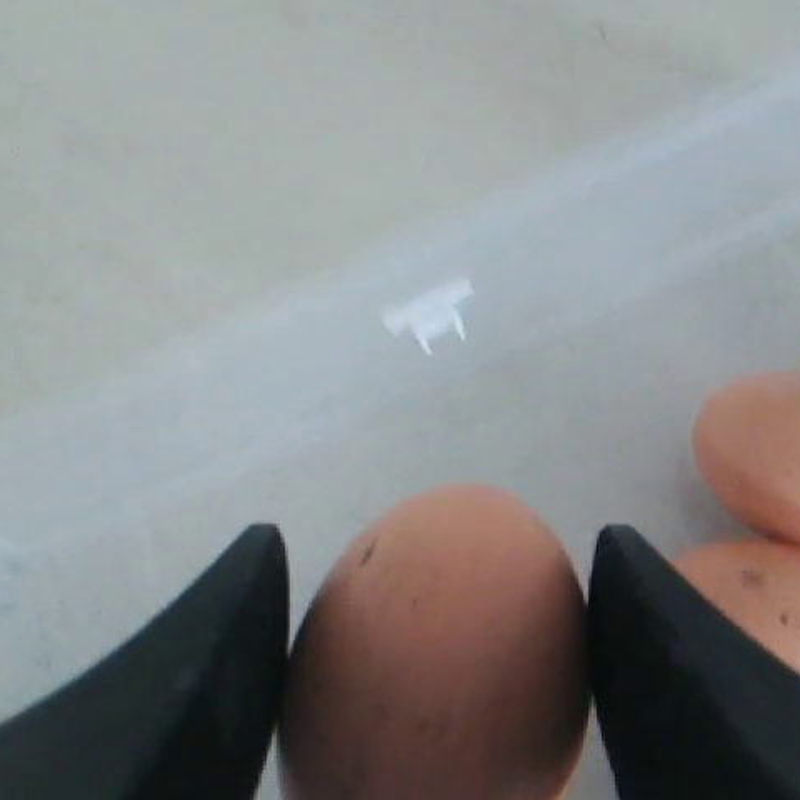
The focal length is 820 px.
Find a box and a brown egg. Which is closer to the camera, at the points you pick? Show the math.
Box: at (532, 345), depth ≈ 28.1 cm
Brown egg: at (439, 682), depth ≈ 9.2 cm
Comparison: 9.2 < 28.1
Closer: brown egg
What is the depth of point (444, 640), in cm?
9.4
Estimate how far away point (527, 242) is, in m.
0.253
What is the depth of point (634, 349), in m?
0.274
